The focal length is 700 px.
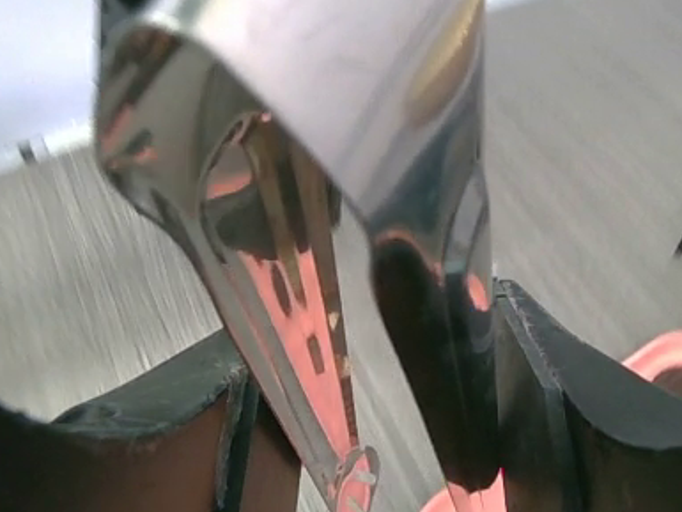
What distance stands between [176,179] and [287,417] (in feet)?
0.14

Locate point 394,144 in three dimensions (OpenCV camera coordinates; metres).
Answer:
(0.006, -0.012, 0.072)

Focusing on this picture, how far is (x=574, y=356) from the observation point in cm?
9.7

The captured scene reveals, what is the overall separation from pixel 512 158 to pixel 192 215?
1.492 ft

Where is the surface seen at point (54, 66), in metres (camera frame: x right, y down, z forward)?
(-0.226, -0.150, 0.564)

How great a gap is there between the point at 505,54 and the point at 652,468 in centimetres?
56.0

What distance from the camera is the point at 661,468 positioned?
0.148ft

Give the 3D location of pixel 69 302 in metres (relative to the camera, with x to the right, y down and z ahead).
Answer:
(-0.169, 0.028, 0.457)

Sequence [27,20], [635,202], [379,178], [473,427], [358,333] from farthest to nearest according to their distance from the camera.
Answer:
1. [27,20]
2. [635,202]
3. [358,333]
4. [473,427]
5. [379,178]

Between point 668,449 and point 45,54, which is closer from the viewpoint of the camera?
point 668,449

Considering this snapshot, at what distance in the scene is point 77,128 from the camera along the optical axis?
55.5cm

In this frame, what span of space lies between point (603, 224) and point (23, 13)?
1.457ft

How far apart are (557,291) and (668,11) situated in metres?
0.33

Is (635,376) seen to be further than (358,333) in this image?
No

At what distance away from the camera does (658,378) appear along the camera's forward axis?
14.77 inches

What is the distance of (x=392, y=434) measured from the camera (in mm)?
387

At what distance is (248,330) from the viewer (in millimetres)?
81

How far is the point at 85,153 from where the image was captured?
53.4cm

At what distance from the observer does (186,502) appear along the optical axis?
0.07 meters

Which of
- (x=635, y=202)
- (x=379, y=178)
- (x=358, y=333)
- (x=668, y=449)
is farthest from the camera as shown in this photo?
(x=635, y=202)

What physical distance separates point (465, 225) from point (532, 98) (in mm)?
479

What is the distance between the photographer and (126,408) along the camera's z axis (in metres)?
0.08

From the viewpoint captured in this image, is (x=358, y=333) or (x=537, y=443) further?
(x=358, y=333)
